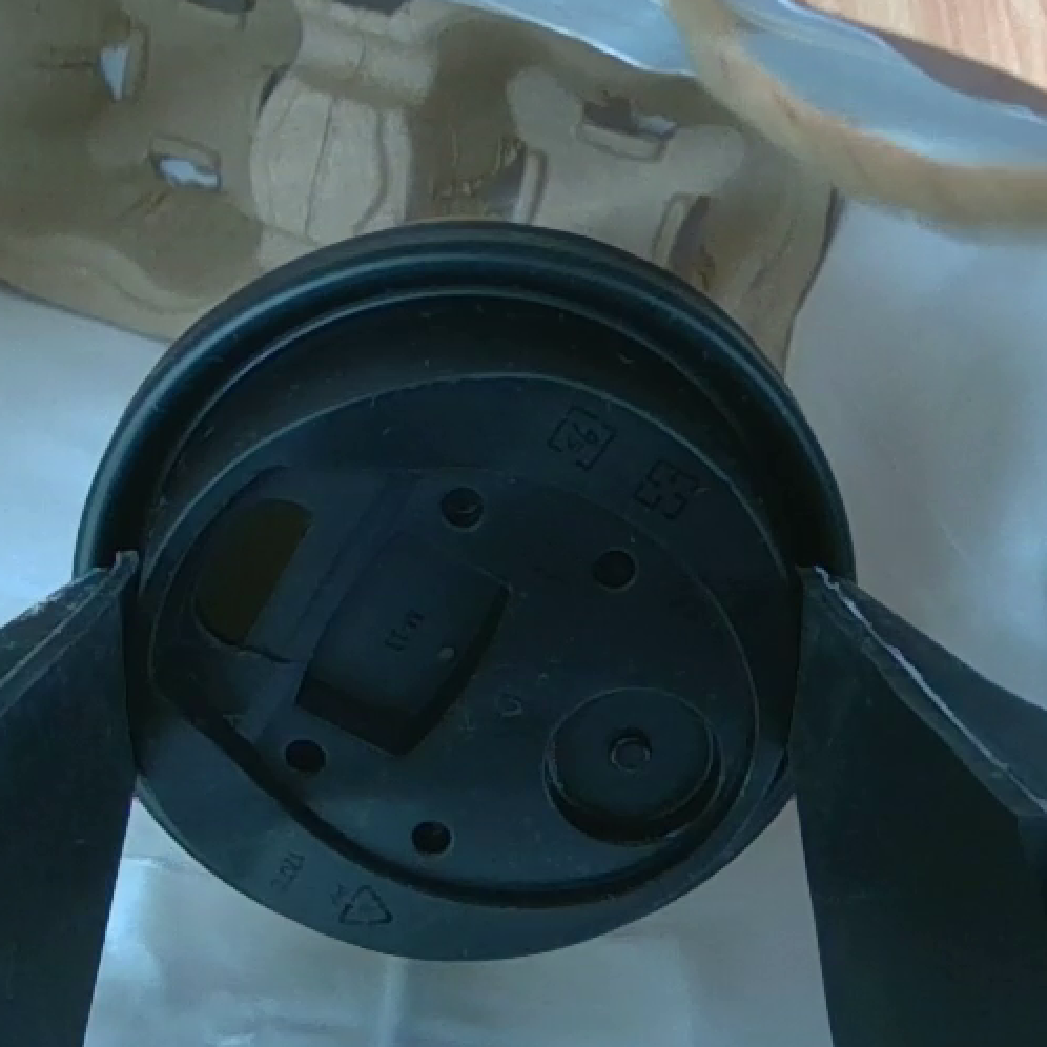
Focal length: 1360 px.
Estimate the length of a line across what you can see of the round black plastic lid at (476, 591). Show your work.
Physical size ≈ 8.2 cm
Edge pixels: (386, 233), (565, 942)
Size in the image = √((565 - 386)² + (942 - 233)²) = 731 px
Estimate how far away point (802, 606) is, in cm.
13.5
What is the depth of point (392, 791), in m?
0.149
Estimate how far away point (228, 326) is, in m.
0.142
